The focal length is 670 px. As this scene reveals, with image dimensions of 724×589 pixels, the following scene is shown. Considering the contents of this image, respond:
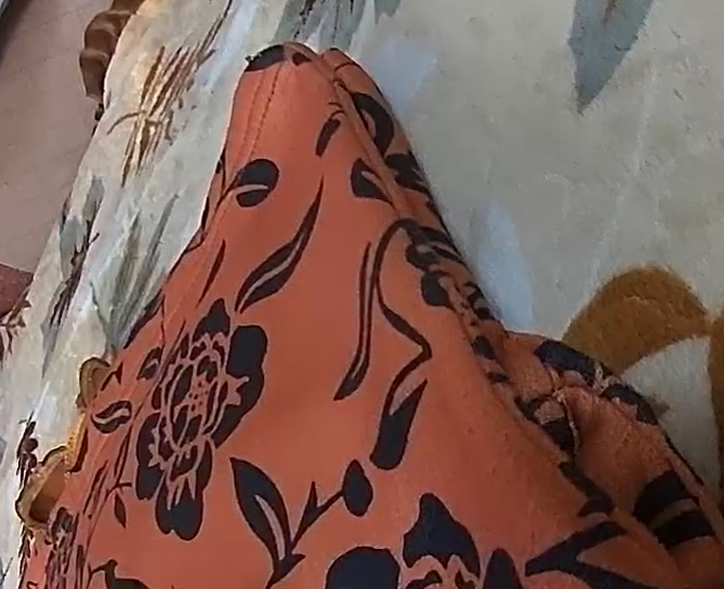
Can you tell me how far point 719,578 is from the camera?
0.259 feet

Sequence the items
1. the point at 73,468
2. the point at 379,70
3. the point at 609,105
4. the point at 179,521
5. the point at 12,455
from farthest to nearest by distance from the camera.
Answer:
1. the point at 12,455
2. the point at 73,468
3. the point at 379,70
4. the point at 179,521
5. the point at 609,105

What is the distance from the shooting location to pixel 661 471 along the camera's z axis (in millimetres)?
94

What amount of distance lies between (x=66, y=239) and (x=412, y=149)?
44.6cm

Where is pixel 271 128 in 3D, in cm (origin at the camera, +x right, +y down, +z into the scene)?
(-3.0, -5.5, 21.3)

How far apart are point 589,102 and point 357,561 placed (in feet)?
0.37

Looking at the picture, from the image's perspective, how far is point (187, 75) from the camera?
413 mm

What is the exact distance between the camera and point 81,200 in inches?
21.02

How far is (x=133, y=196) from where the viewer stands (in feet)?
1.33

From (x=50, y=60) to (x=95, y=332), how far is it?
12.69 inches

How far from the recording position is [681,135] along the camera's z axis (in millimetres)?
120

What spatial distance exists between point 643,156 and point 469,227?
50 mm

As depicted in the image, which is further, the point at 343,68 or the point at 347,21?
the point at 347,21

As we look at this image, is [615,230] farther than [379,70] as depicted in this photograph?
No

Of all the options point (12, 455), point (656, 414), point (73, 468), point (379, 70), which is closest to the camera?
point (656, 414)

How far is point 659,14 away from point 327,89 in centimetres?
10.3

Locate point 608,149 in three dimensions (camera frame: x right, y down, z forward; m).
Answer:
(0.053, -0.032, 0.135)

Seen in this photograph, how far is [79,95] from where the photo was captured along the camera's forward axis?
57.9 centimetres

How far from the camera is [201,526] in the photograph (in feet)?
0.55

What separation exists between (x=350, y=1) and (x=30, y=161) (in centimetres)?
47.0

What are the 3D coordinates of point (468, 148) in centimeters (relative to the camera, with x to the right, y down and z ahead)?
(2.8, -3.9, 17.4)

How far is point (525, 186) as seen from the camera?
15.2cm
